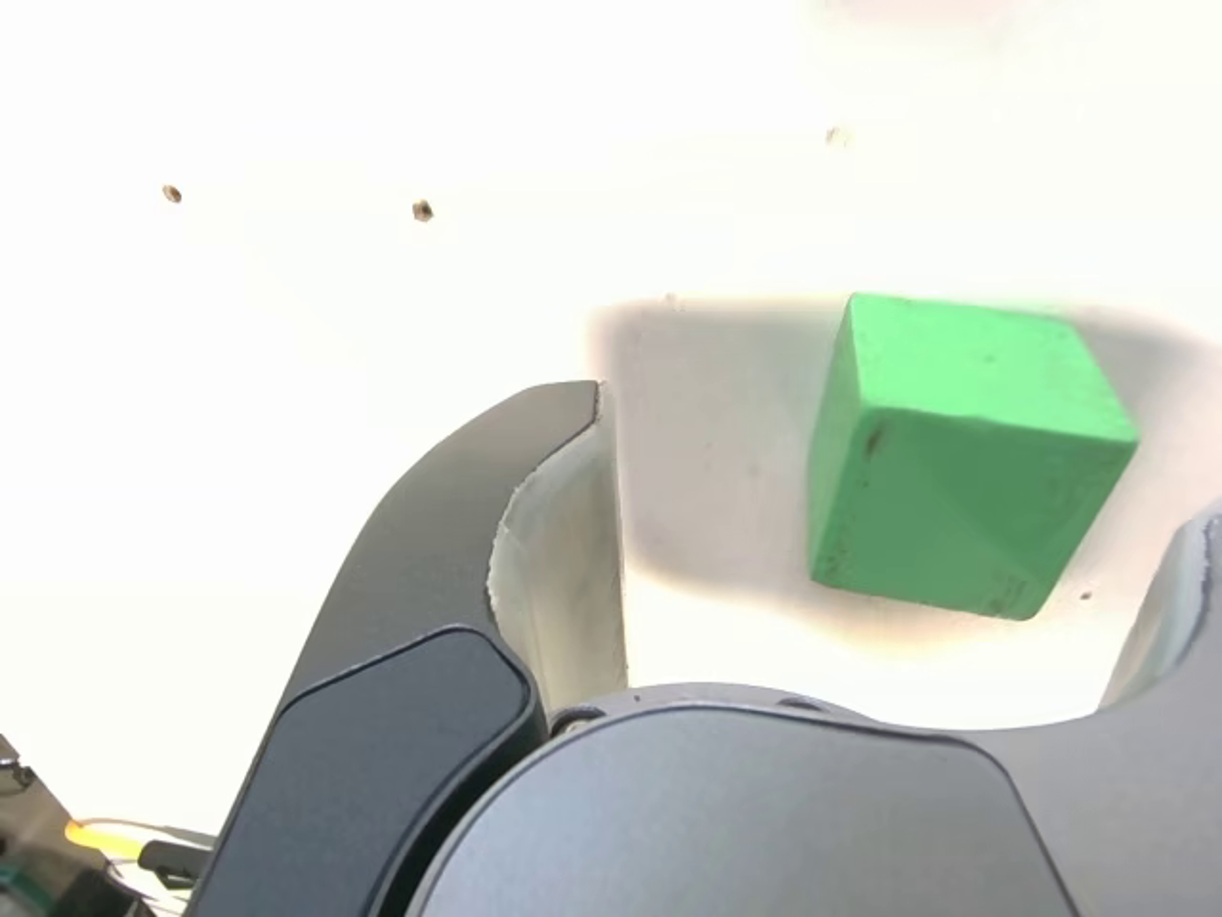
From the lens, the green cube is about eleven centimetres away.
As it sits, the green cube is four centimetres tall.
